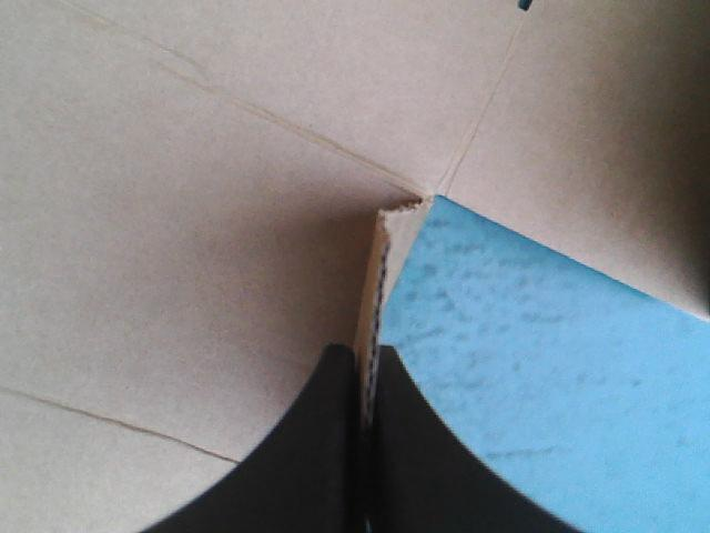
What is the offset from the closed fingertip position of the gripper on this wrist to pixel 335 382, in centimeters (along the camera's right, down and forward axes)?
(-0.5, -0.6, -2.3)

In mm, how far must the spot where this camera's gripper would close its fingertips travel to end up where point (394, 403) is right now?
31

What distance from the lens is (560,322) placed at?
191 mm

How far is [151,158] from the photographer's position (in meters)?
0.153

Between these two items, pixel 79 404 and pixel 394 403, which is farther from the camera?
pixel 79 404

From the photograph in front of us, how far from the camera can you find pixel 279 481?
0.070 metres

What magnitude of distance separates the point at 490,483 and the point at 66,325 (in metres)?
0.129

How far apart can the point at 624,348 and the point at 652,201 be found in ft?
0.174

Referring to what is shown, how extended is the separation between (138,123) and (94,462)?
0.099 meters

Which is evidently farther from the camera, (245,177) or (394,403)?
(245,177)

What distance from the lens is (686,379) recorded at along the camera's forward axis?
207 millimetres

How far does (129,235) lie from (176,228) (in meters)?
0.013

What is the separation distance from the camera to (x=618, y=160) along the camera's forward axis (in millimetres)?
183

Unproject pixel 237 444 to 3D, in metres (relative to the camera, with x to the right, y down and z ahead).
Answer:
(-0.036, 0.063, 0.172)

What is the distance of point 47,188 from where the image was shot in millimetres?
148

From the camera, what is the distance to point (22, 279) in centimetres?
15.0

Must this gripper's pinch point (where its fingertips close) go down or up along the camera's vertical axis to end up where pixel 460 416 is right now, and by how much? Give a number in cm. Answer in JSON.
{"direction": "down", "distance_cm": 2.8}

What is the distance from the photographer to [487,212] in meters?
0.177

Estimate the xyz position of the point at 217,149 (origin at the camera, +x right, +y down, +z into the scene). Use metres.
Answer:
(-0.038, -0.026, 0.156)

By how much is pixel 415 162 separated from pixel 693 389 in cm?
14.1

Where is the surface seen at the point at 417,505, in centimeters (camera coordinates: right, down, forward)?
(0.8, 3.1, 6.4)

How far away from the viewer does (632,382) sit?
0.202 metres

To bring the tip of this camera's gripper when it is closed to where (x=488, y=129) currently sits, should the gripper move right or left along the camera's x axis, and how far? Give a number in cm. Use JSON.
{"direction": "right", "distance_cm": 4.1}
